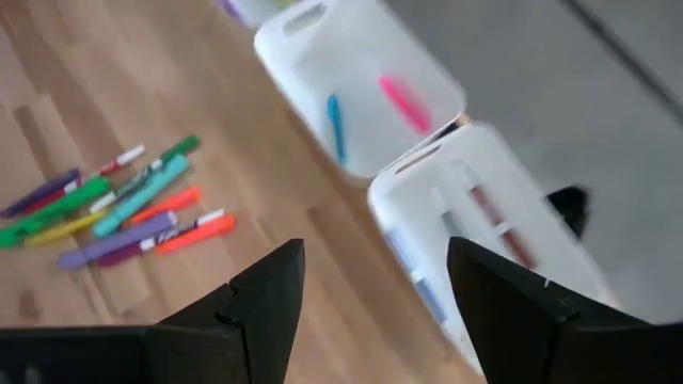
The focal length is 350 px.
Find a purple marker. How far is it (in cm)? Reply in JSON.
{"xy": [75, 259], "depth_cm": 35.1}
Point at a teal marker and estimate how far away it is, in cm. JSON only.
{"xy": [176, 165], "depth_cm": 38.2}
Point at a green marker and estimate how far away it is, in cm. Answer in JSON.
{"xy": [41, 219], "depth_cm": 36.2}
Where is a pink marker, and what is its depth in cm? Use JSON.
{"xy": [407, 101], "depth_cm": 41.2}
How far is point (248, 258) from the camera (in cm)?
37.0
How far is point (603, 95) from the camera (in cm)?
142.4
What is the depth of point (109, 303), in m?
0.353
